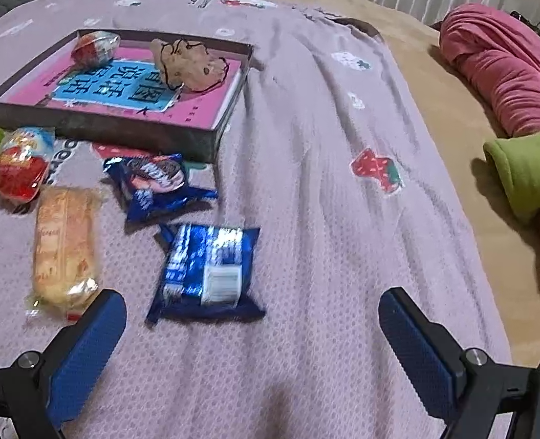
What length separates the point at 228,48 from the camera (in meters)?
0.412

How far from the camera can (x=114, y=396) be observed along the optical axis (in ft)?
0.454

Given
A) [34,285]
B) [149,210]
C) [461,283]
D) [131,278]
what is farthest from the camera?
[461,283]

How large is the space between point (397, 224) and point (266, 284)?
0.447ft

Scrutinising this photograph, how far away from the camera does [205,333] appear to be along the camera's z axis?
0.177m

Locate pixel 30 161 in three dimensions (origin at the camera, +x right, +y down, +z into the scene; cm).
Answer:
(-18.7, -4.3, 19.1)

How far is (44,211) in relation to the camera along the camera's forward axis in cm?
17.0

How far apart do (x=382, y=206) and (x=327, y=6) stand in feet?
3.002

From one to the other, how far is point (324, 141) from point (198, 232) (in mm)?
189

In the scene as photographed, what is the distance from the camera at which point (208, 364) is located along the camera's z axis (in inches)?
6.51

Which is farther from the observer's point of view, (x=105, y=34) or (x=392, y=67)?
(x=392, y=67)

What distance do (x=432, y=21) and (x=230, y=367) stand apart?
3028mm

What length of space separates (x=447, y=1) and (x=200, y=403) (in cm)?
310.4

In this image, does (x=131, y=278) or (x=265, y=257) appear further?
(x=265, y=257)

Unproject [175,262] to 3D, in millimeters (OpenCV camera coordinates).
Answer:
(-56, 26, 182)

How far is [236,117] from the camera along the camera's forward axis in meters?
0.326

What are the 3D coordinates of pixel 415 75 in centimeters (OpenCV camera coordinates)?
(31.6, -30.3, 57.2)

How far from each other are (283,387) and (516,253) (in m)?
0.320

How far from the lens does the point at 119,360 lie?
0.153 m

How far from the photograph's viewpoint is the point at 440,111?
480mm

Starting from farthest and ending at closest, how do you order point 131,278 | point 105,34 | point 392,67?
point 392,67 → point 105,34 → point 131,278

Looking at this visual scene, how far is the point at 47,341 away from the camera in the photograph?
0.142m

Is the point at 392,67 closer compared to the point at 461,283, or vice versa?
the point at 461,283
